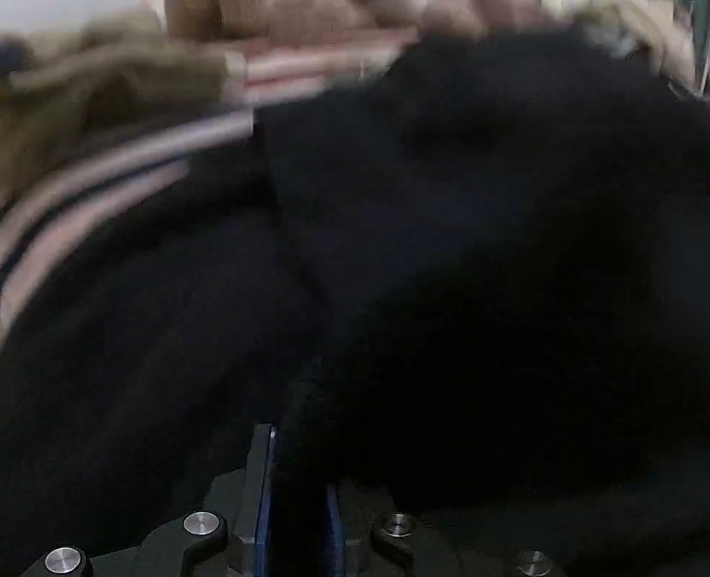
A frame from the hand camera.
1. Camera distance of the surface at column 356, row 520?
7.9 centimetres.
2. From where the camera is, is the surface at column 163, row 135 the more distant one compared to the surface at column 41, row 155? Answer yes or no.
Yes.
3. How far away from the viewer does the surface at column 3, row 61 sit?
13.5 centimetres.
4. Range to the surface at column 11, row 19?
138.0 centimetres.
